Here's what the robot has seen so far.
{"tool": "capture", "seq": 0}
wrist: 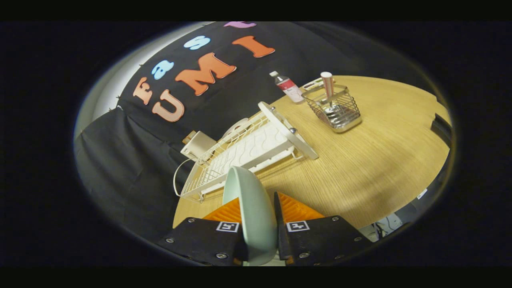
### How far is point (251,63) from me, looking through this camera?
602 mm

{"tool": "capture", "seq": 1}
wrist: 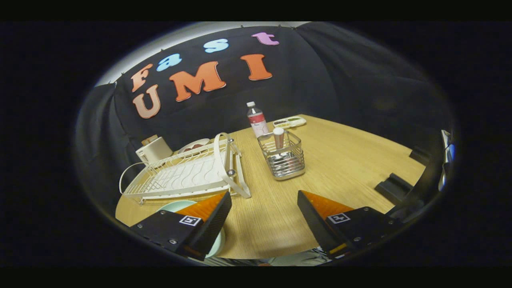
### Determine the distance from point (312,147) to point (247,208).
228 mm

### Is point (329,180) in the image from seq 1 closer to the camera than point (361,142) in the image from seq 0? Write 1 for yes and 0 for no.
0

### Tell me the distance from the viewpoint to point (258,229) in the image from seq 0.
73 mm

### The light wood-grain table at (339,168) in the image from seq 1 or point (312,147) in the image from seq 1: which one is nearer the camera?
the light wood-grain table at (339,168) in the image from seq 1

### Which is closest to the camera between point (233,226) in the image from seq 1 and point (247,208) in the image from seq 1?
point (233,226) in the image from seq 1

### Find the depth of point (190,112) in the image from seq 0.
789 mm

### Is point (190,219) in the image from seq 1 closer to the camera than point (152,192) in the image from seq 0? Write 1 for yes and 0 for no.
1

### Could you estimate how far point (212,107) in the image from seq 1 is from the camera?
732 mm

